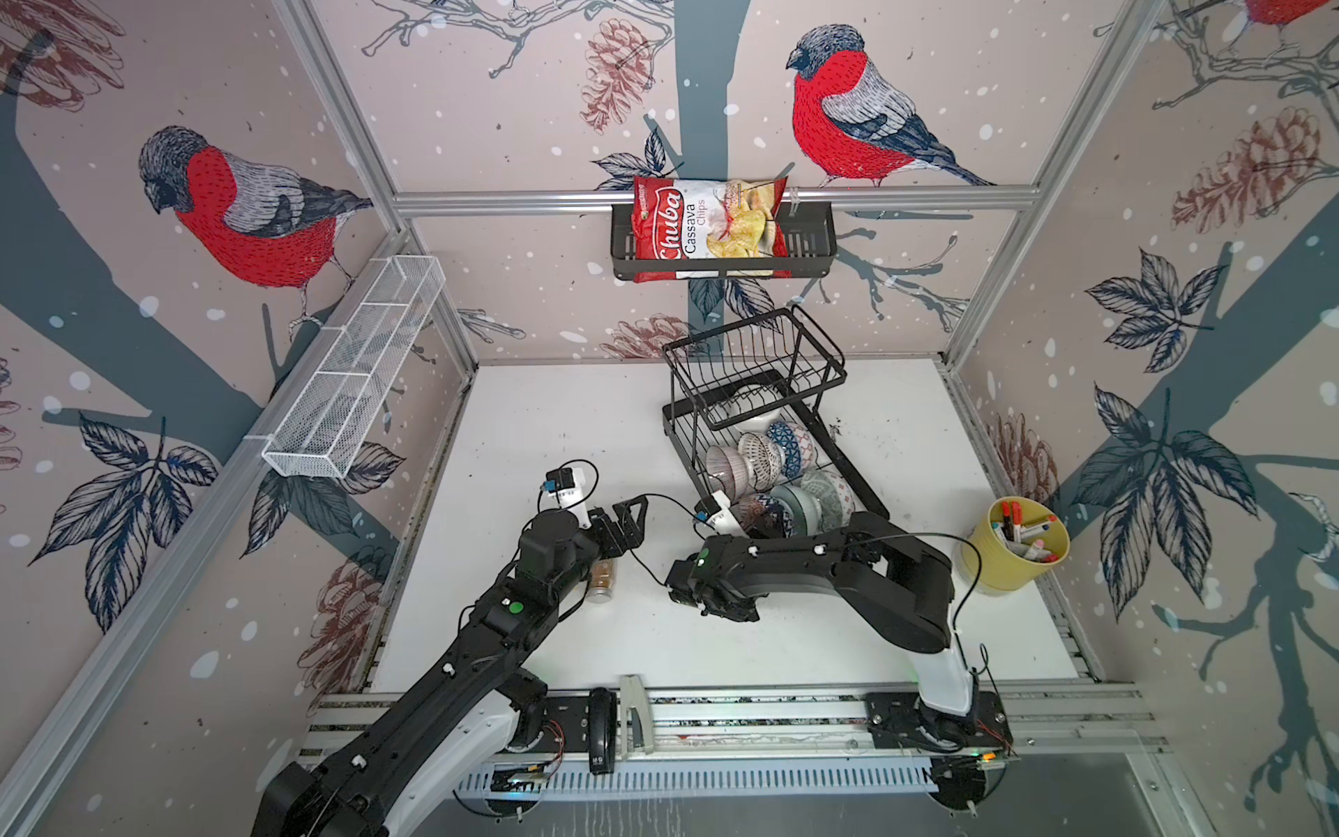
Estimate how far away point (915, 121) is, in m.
0.872
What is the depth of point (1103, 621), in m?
0.836
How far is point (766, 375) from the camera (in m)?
1.162
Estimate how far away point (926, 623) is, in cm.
48.4
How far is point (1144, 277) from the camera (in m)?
0.737
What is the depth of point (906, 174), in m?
0.937
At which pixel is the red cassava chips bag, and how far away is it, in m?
(674, 218), 0.888 m
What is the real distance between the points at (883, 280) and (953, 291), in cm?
15.9
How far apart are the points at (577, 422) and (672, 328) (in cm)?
31.7
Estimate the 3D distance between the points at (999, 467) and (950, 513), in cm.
21.3
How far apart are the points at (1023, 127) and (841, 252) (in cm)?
35.4
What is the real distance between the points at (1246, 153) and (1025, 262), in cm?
42.3
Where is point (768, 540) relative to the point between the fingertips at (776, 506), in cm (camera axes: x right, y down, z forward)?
-3.0, 3.0, -9.9
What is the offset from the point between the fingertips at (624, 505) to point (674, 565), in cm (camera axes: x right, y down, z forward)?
8.1, 8.1, -4.8
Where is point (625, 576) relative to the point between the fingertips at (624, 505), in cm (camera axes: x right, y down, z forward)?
-0.9, 14.2, 8.2
